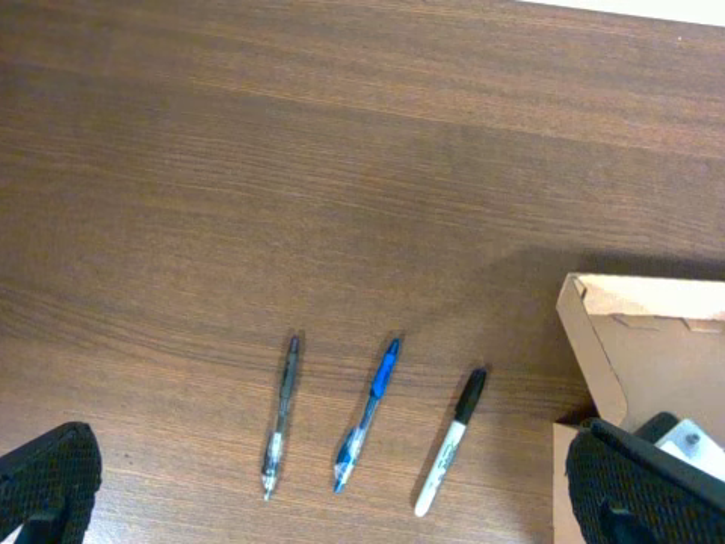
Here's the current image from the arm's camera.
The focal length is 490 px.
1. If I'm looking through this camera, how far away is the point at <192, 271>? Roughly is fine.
18 in.
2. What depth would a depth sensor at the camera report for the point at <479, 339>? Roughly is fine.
18 in.
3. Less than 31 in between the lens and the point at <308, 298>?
Yes.
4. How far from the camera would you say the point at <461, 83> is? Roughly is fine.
20 in.
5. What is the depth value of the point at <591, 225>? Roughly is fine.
19 in.
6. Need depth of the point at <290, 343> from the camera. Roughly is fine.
18 in.
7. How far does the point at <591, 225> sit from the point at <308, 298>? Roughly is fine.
11 in.
